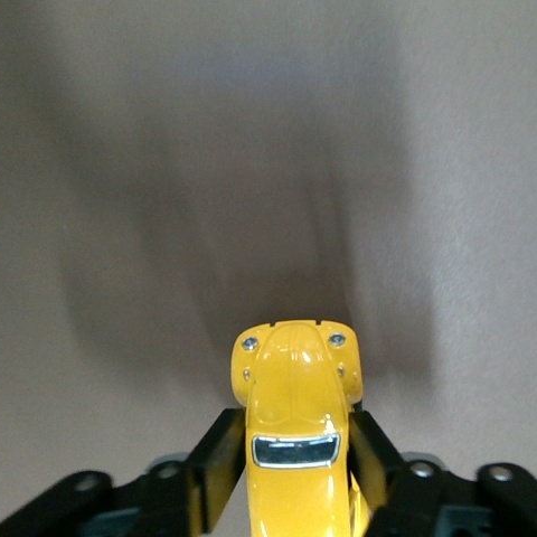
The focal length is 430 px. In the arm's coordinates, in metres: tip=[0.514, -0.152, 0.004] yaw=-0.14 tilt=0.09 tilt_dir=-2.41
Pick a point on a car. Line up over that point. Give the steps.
Car: pixel (295, 430)
Where the gripper would land: (298, 427)
Gap right in the image ≈ 0.003 m
Gap up in the image ≈ 0.017 m
Image right, in the arm's axes = (cos(yaw), sin(yaw)) = (cos(-0.14), sin(-0.14)) = (0.990, -0.140)
Image up, in the arm's axes = (-sin(yaw), cos(yaw)) = (0.140, 0.990)
Move = gap right × image right + gap up × image up = 0.003 × (0.990, -0.140) + 0.017 × (0.140, 0.990) = (0.005, 0.016) m
Target = tip + move = (0.514, -0.152) + (0.005, 0.016) = (0.519, -0.136) m
Length of the move = √(0.005² + 0.016²) = 0.017 m
Lined up before the move (within 0.02 m)? 0.017 < 0.02, so yes
